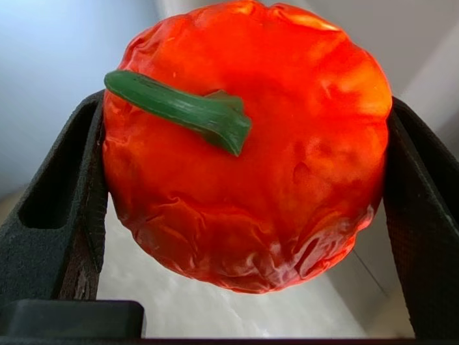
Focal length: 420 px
Looking through the camera, the bumpy orange pumpkin is about 3 inches away.
